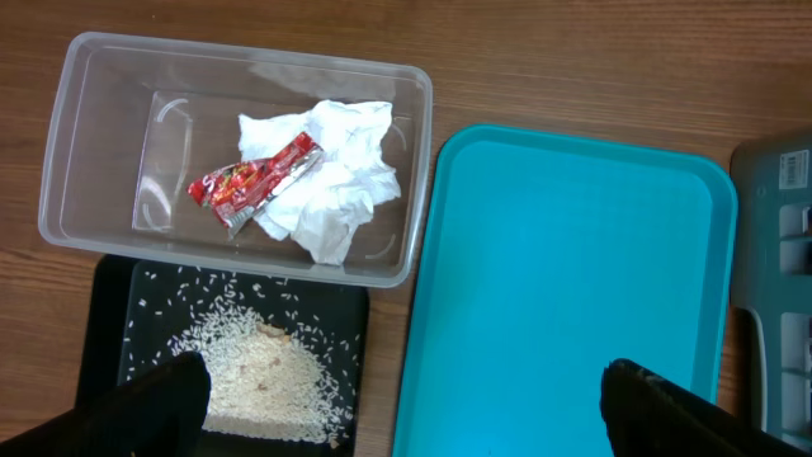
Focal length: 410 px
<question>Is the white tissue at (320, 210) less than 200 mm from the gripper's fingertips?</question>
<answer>No</answer>
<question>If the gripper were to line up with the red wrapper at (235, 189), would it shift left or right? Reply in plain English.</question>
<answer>From the hand's current position, the red wrapper at (235, 189) is to the left.</answer>
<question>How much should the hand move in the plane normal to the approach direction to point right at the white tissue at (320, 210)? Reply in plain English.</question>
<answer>To line the gripper up with the white tissue at (320, 210) in its own frame, it should move 87 mm to the left and 91 mm down.</answer>
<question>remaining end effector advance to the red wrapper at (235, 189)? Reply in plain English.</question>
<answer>Measured along the approach axis, the fingertips are short of the red wrapper at (235, 189) by 313 mm.</answer>
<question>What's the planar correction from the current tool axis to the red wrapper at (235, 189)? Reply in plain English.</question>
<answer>Aligning the claw with the red wrapper at (235, 189) in gripper coordinates takes 171 mm to the left and 72 mm down.</answer>
